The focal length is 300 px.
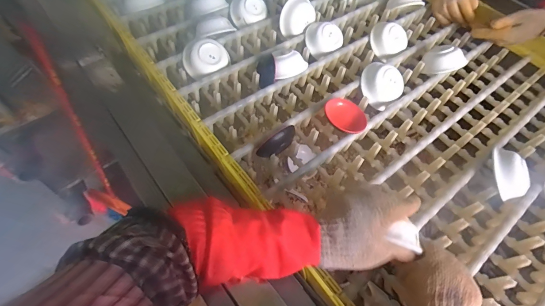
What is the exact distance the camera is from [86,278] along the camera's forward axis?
23.6cm

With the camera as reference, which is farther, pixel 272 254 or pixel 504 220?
pixel 504 220

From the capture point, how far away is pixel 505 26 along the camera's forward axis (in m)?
0.764

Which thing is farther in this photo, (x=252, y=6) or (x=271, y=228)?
(x=252, y=6)

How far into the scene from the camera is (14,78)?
3.550 ft

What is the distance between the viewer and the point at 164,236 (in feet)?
1.024

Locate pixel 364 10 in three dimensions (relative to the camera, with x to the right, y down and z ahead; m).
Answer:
(0.279, -0.433, 0.905)

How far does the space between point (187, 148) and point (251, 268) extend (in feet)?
0.886

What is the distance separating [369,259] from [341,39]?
0.616 metres

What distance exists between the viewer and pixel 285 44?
773 mm

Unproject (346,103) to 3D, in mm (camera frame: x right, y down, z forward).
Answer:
(159, -108, 645)

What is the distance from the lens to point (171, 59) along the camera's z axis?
714 mm

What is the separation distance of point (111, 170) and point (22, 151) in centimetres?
54.7

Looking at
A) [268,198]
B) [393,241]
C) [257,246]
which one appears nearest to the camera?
[257,246]

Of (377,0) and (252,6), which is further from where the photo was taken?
(377,0)

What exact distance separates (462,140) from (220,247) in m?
0.589

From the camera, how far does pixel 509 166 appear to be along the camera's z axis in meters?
0.568

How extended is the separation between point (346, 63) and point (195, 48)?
40.8 centimetres

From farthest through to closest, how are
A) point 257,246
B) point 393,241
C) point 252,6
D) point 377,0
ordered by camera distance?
point 377,0, point 252,6, point 393,241, point 257,246

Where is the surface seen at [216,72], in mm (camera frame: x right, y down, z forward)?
(-133, -190, 701)

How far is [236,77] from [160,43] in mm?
228

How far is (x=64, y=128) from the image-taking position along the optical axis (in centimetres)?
106.9

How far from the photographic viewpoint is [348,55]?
811mm
